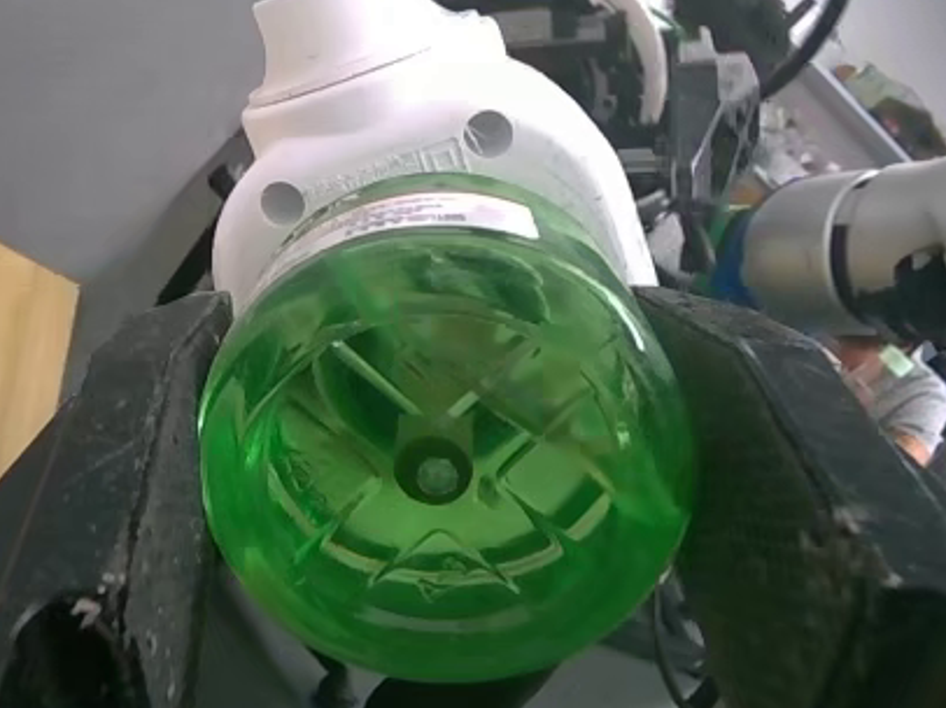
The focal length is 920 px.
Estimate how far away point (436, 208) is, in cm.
8.8
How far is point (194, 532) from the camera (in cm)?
7.9
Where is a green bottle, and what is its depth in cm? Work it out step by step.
Location: (439, 462)
Edges: (221, 551), (645, 326)
Apparent size = sqrt((645 - 221)^2 + (551 - 326)^2) = 480 px
Actual size: about 4.3 cm
Depth = focal length * actual size / apparent size = 920 * 4.3 / 480 = 8.2 cm
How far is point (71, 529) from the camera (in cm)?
6.1
